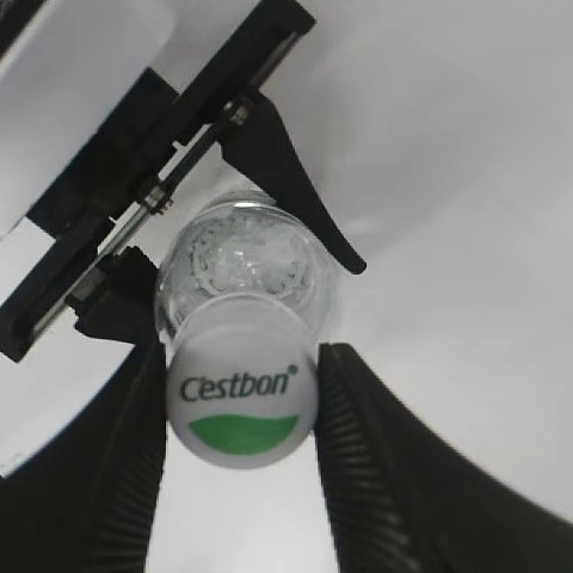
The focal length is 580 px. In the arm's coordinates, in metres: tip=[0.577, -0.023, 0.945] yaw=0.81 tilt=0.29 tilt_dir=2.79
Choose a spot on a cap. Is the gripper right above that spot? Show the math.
Cap: at (241, 398)
Where the gripper would land: (244, 387)
Offset right in the image ≈ 0.001 m
Offset up in the image ≈ 0.001 m
Image right, in the arm's axes = (cos(yaw), sin(yaw)) = (cos(0.81), sin(0.81)) = (0.689, 0.724)
Image up, in the arm's axes = (-sin(yaw), cos(yaw)) = (-0.724, 0.689)
Move = offset right · image right + offset up · image up = 0.001 · (0.689, 0.724) + 0.001 · (-0.724, 0.689) = (0.000, 0.001) m
Goal = tip + move = (0.577, -0.023) + (0.000, 0.001) = (0.577, -0.022) m
Length of the move = √(0.000² + 0.001²) = 0.001 m
Lined up (within 0.02 m)? 0.001 < 0.02, so yes
